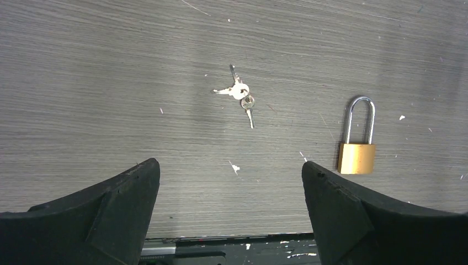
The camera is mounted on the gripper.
Q: After an up-down flip of the picture, where would the silver shackle sit relative to the small silver key at column 248, row 101: right or left?
A: right
Q: If the image's left-right axis were kept as is, which side of the small silver key at column 248, row 101 would the brass padlock be on: right or left?
A: right
Q: In a coordinate system for this image where y increases upward, would the brass padlock get a lower y value than the silver shackle?
A: yes
Q: Suppose the planner mirrors the frame horizontally. Which side, right or left, holds the brass padlock?
A: left
Q: If you read the photo like a line of Hebrew text, does the silver shackle come before or after the middle?
A: before
